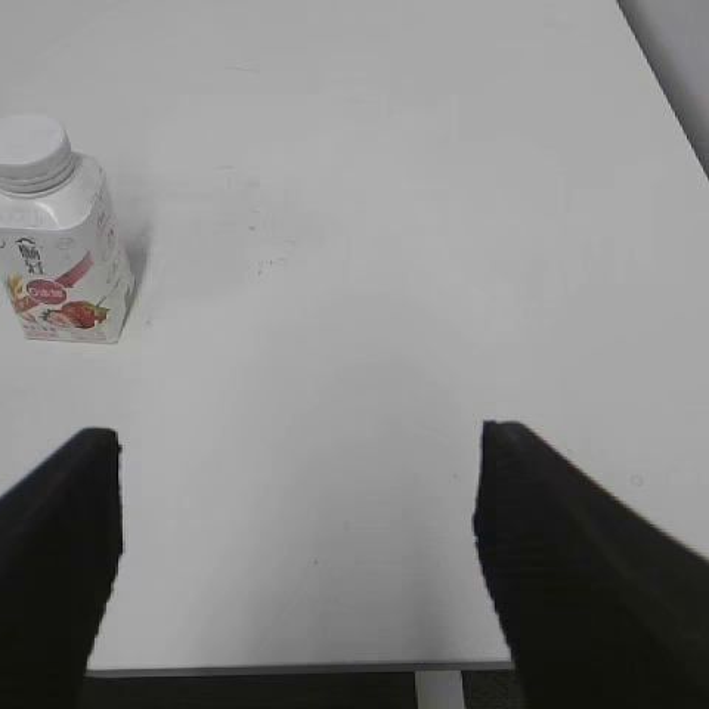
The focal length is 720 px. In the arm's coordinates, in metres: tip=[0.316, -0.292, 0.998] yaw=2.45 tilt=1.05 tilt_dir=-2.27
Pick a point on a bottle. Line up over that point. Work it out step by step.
Bottle: at (52, 254)
Where the gripper would land: (290, 706)
Error right in the image ≈ -0.116 m
Error up in the image ≈ 0.189 m
Image right, in the arm's axes = (cos(yaw), sin(yaw)) = (cos(2.45), sin(2.45)) = (-0.770, 0.638)
Image up, in the arm's axes = (-sin(yaw), cos(yaw)) = (-0.638, -0.770)
Move = error right * image right + error up * image up = -0.116 * (-0.770, 0.638) + 0.189 * (-0.638, -0.770) = (-0.031, -0.220) m
Goal = tip + move = (0.316, -0.292) + (-0.031, -0.220) = (0.285, -0.512) m
Length of the move = sqrt((-0.031)^2 + (-0.220)^2) = 0.222 m
Lined up to begin with (within 0.02 m)? 0.222 >= 0.02, so no
